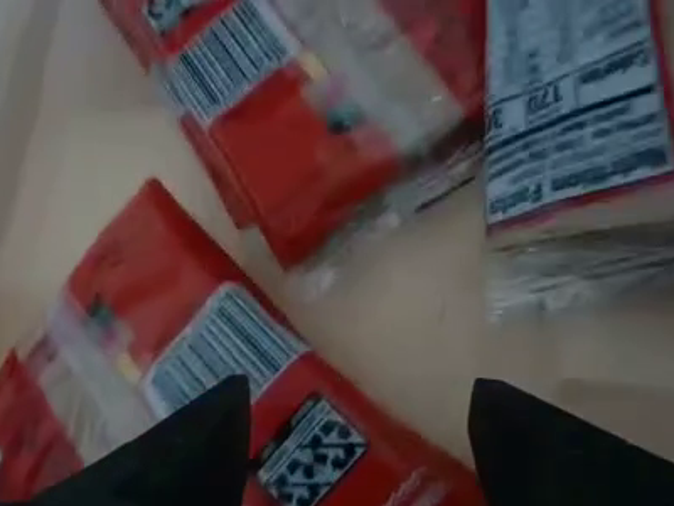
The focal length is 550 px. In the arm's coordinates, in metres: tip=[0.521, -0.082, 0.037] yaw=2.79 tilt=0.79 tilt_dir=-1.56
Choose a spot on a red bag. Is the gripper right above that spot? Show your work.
Red bag: pixel (326, 395)
Where the gripper would land: (379, 412)
Error right in the picture ≈ -0.011 m
Error up in the picture ≈ 0.003 m
Picture right, in the arm's axes = (cos(yaw), sin(yaw)) = (cos(2.79), sin(2.79)) = (-0.939, 0.344)
Picture up, in the arm's axes = (-sin(yaw), cos(yaw)) = (-0.344, -0.939)
Move = error right × picture right + error up × picture up = -0.011 × (-0.939, 0.344) + 0.003 × (-0.344, -0.939) = (0.009, -0.007) m
Target = tip + move = (0.521, -0.082) + (0.009, -0.007) = (0.530, -0.089) m
Distance to move = √(0.009² + (-0.007)²) = 0.011 m
Lined up (within 0.02 m)? 0.011 < 0.02, so yes
